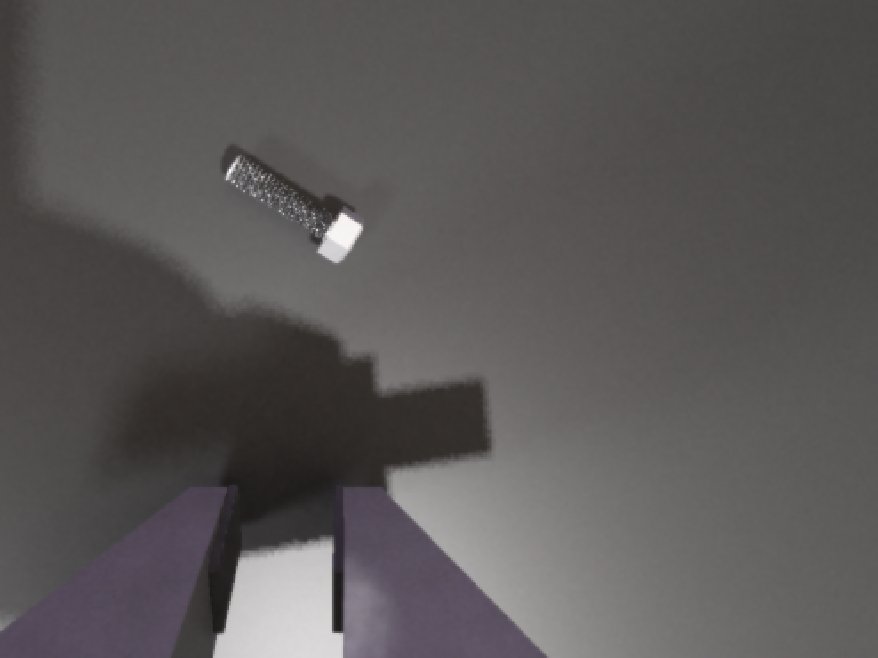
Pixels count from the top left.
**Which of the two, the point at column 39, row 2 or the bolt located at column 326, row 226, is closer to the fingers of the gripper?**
bolt located at column 326, row 226

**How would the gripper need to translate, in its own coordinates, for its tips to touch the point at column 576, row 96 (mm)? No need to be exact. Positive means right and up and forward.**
(64, 71, 55)

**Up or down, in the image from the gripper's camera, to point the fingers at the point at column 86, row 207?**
up

